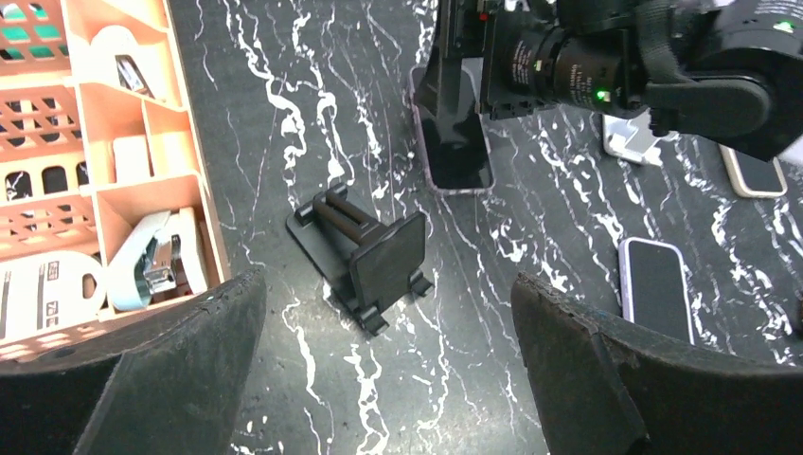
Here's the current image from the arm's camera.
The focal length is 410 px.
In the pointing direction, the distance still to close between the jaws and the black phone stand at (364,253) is eight centimetres.
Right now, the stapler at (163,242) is twenty centimetres from the gripper tips.
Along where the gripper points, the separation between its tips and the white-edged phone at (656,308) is thirteen centimetres.
